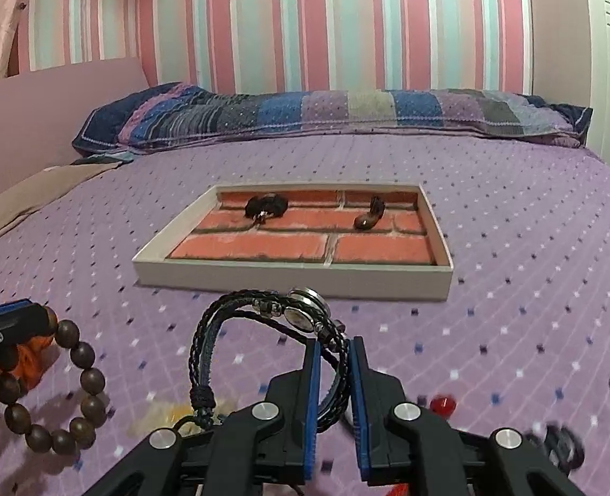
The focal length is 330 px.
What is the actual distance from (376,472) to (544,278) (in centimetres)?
33.4

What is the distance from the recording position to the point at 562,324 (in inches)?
8.74

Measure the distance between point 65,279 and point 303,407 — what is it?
446 millimetres

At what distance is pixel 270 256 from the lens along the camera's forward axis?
377 millimetres

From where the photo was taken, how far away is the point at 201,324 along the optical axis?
13.4 centimetres

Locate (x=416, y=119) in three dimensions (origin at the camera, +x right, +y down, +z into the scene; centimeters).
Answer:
(37.0, -44.0, 101.9)

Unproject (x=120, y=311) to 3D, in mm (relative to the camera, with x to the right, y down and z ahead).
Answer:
(-194, 63, 302)

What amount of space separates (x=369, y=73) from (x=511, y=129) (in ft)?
2.749

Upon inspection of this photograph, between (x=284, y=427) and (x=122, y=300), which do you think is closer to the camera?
(x=284, y=427)

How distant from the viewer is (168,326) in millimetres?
277

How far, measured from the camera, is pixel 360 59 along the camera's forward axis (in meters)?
1.500

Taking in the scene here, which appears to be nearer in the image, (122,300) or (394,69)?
(122,300)

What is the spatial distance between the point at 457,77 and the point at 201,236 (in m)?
1.612

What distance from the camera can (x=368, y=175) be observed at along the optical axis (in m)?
0.620

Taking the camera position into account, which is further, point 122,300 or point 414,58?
point 414,58

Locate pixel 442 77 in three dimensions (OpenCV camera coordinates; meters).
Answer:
(0.691, -0.899, 1.450)

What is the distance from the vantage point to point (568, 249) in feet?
1.078

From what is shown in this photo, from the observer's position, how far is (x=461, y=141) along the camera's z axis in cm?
90.7

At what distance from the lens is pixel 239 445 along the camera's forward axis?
0.200 ft

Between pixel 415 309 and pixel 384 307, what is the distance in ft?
0.091

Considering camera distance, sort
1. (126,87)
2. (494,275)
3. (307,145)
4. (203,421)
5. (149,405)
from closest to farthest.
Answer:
(203,421), (149,405), (494,275), (307,145), (126,87)

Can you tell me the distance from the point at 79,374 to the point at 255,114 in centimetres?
109.0

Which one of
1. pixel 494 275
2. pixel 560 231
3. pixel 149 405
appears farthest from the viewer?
pixel 560 231
